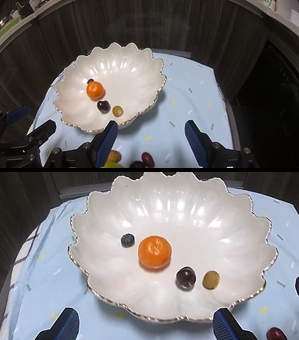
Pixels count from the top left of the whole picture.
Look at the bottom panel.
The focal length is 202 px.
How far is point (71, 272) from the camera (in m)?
0.286
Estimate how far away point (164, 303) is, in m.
0.246
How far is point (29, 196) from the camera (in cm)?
56.3
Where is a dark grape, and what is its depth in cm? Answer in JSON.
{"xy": [186, 277], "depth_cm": 24.8}
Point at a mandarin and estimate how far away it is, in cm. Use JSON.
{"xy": [155, 252], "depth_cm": 26.5}
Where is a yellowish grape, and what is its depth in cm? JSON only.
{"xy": [211, 280], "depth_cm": 25.0}
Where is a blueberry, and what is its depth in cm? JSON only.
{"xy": [127, 240], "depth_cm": 30.6}
